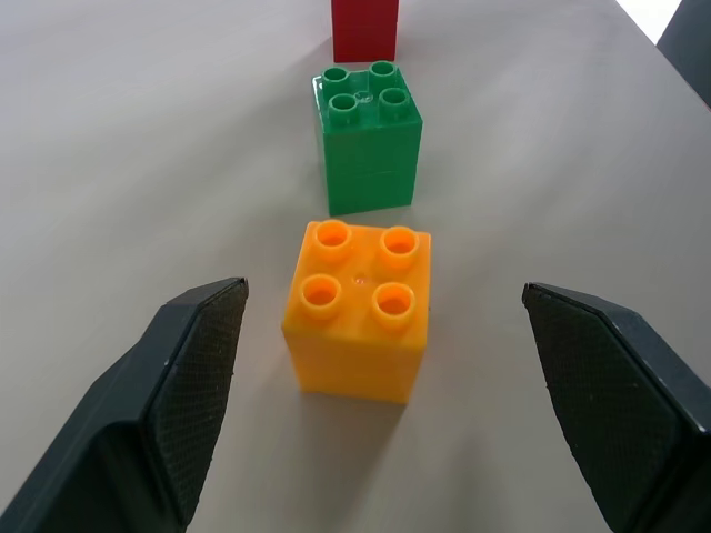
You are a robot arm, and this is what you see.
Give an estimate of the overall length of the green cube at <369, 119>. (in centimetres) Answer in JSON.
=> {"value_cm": 5}
